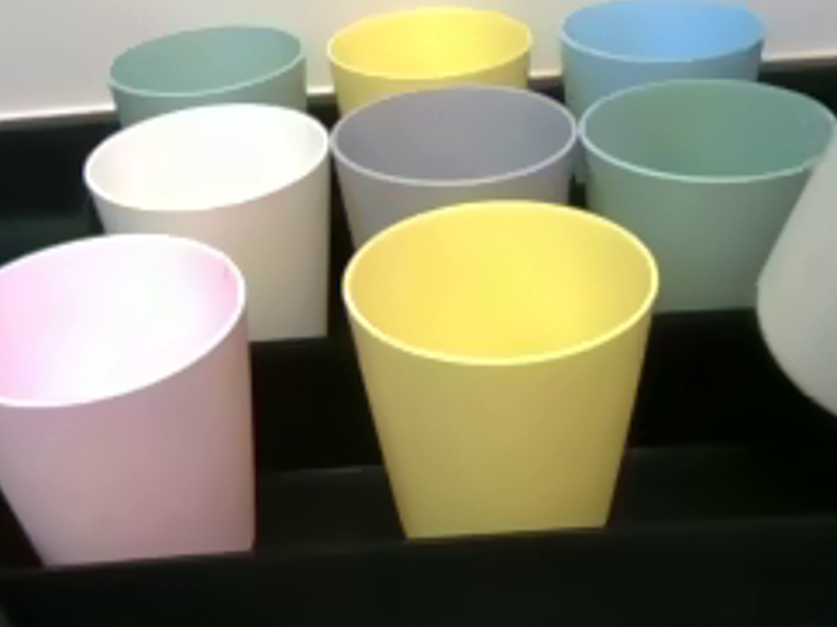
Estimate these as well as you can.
Query: Suppose the robot is aiming for the pink cup at pixel <91, 339> but is positioned above the pale green cup at pixel <704, 146> by mistake. To fix this, should it move right or left?
Result: left
Query: Should a gripper that must stay clear of the yellow cup at pixel <497, 287> avoid moving left from the pink cup at pixel <91, 339>, as seen by the camera?
Result: no
Query: If the camera image is displayed rotated a half-turn, which side, left or right, would the yellow cup at pixel <497, 287> be on relative to the pale green cup at pixel <704, 146>?
Result: right
Query: Turn the image a quarter turn anticlockwise: which of the pale green cup at pixel <704, 146> or the yellow cup at pixel <497, 287> is then nearer the left-hand edge?
Result: the pale green cup
Query: Hit the shallow black tray at pixel <797, 521> sideways toward the farthest side edge of the frame. Which way is that, left or right?
Result: left
